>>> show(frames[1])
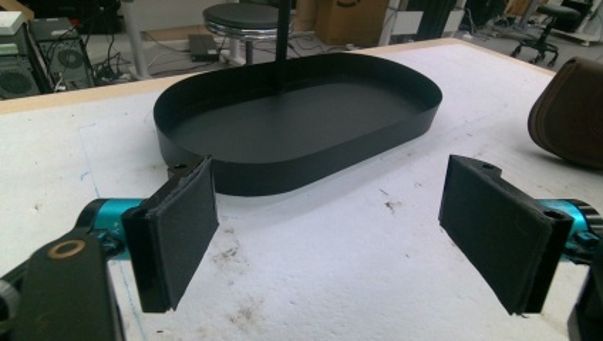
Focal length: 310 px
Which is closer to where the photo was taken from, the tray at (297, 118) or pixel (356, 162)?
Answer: pixel (356, 162)
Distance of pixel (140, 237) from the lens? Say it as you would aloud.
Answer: seven centimetres
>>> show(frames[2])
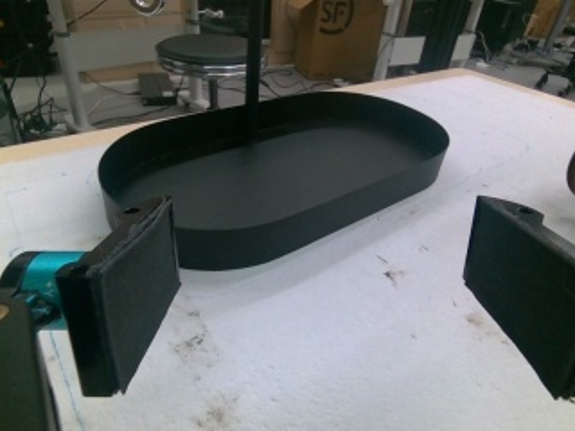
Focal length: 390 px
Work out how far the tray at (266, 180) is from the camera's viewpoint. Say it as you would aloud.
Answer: thirty-one centimetres
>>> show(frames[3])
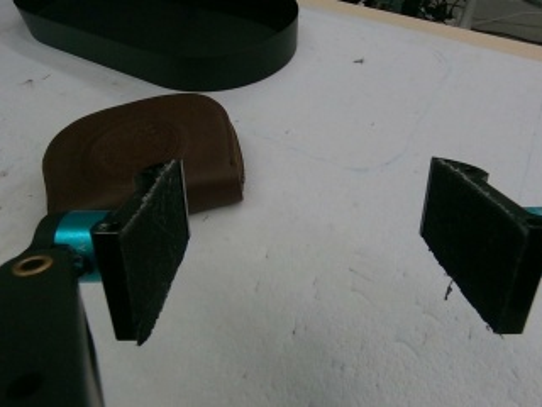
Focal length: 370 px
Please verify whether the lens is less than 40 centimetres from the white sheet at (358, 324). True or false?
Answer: true
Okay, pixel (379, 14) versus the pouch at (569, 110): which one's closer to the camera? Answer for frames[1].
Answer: the pouch at (569, 110)
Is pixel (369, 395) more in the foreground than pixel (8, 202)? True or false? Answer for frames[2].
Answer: true
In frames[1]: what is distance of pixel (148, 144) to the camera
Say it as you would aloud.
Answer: twenty-five centimetres
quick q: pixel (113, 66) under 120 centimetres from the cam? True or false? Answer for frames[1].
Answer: false
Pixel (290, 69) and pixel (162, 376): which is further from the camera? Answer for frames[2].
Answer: pixel (290, 69)
